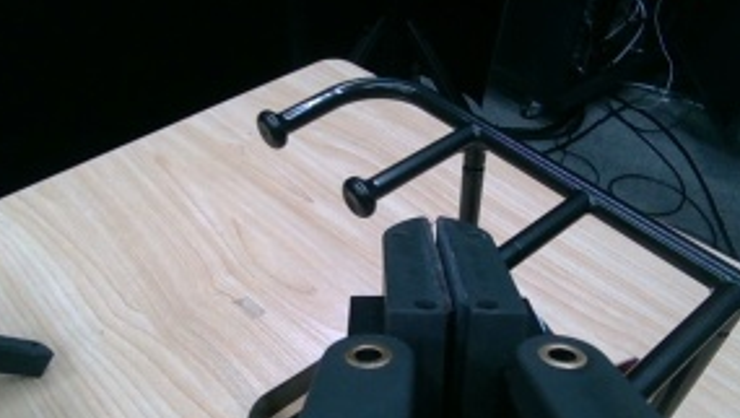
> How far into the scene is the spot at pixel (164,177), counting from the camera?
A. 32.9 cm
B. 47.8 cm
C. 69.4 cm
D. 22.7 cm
B
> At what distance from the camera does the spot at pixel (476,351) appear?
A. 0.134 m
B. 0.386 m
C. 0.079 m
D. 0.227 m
C
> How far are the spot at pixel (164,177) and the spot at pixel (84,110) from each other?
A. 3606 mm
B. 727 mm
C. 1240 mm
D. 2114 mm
B
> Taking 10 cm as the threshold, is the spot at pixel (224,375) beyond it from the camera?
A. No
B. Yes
B
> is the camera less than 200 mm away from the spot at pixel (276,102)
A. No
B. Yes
A
